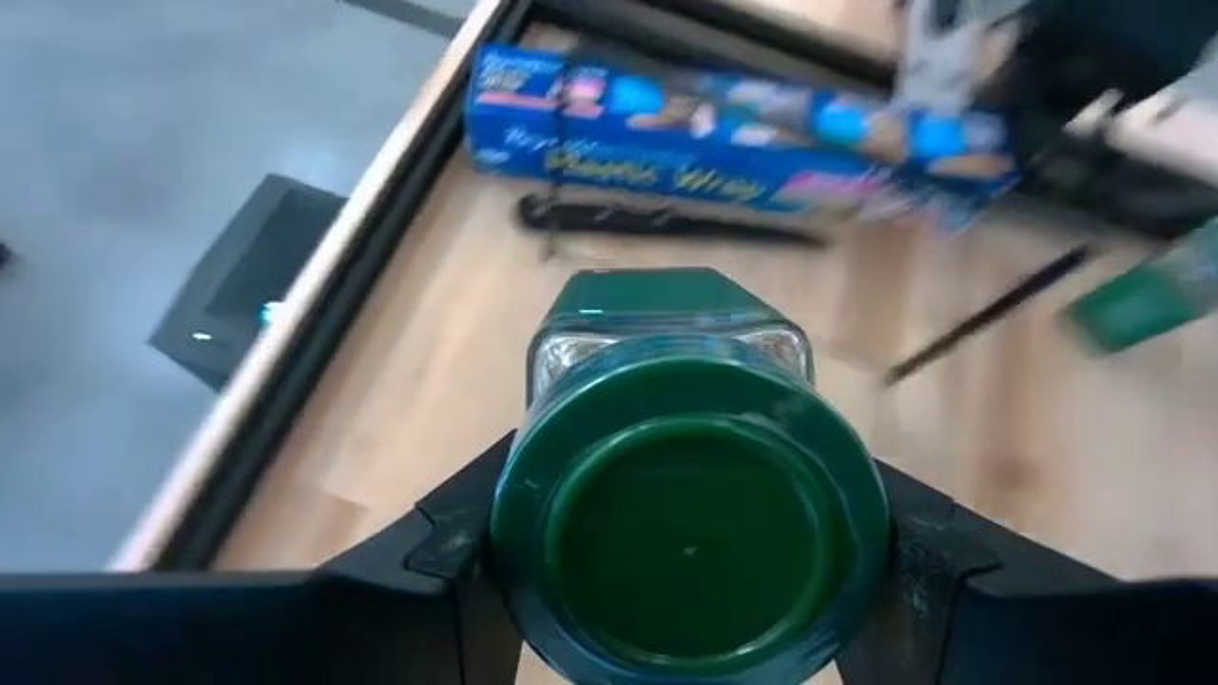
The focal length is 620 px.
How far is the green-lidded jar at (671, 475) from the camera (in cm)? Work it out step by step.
True size ≈ 4.2 cm
Edges: (503, 474), (878, 478)
Size in the image = sqrt((878 - 503)^2 + (478 - 474)^2) = 375 px
Distance = focal length * true size / size in the image = 620 * 4.2 / 375 = 6.9 cm
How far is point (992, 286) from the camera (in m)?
0.427
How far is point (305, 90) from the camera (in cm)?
137.6
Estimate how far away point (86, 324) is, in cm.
110.4
